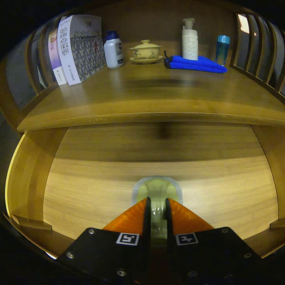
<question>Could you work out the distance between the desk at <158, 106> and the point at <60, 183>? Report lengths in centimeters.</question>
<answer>24.1 cm</answer>
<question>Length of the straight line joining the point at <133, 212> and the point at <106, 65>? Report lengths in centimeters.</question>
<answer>42.0 cm</answer>
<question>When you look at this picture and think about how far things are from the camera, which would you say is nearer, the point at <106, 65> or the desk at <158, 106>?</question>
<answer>the desk at <158, 106></answer>
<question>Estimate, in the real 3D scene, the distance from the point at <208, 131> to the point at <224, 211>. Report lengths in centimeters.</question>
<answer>18.4 cm</answer>
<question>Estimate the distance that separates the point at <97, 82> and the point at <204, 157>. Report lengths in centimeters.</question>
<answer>25.7 cm</answer>
